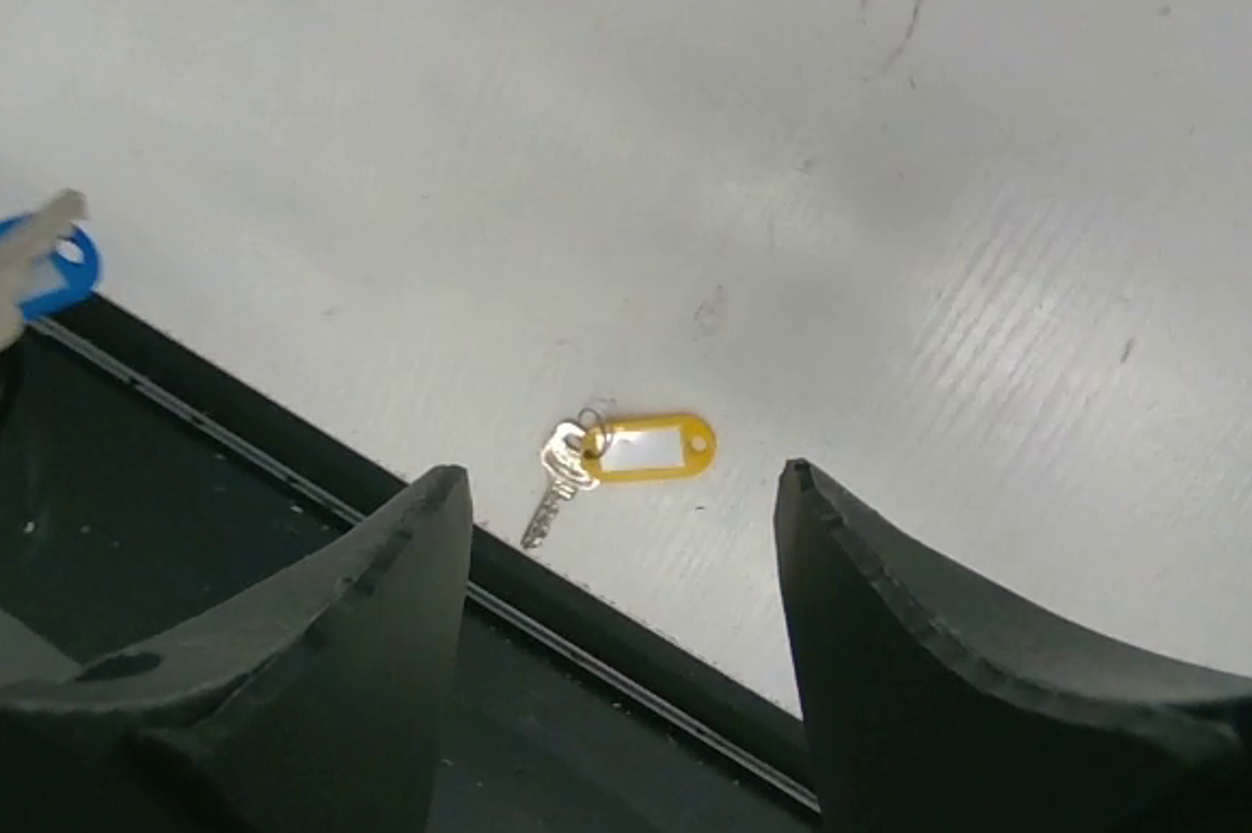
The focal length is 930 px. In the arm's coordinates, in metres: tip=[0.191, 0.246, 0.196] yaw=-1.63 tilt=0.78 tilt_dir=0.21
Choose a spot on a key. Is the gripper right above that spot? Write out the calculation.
Key: at (562, 456)
Where the gripper would land: (761, 349)
Offset right in the image: about -0.072 m
Offset up in the image: about -0.041 m
Image right, in the arm's axes = (cos(yaw), sin(yaw)) = (cos(-1.63), sin(-1.63)) = (-0.059, -0.998)
Image up, in the arm's axes = (-sin(yaw), cos(yaw)) = (0.998, -0.059)
Move = offset right * image right + offset up * image up = -0.072 * (-0.059, -0.998) + (-0.041) * (0.998, -0.059) = (-0.037, 0.074) m
New position = tip + move = (0.191, 0.246) + (-0.037, 0.074) = (0.154, 0.320) m
Distance to move = sqrt((-0.037)^2 + 0.074^2) = 0.083 m
Lined up (within 0.02 m)? 0.083 >= 0.02, so no
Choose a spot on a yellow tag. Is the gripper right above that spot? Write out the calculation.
Yellow tag: at (657, 445)
Where the gripper would land: (761, 349)
Offset right in the image: about -0.036 m
Offset up in the image: about -0.035 m
Image right, in the arm's axes = (cos(yaw), sin(yaw)) = (cos(-1.63), sin(-1.63)) = (-0.059, -0.998)
Image up, in the arm's axes = (-sin(yaw), cos(yaw)) = (0.998, -0.059)
Move = offset right * image right + offset up * image up = -0.036 * (-0.059, -0.998) + (-0.035) * (0.998, -0.059) = (-0.033, 0.038) m
New position = tip + move = (0.191, 0.246) + (-0.033, 0.038) = (0.158, 0.284) m
Distance to move = sqrt((-0.033)^2 + 0.038^2) = 0.050 m
Lined up (within 0.02 m)? 0.050 >= 0.02, so no
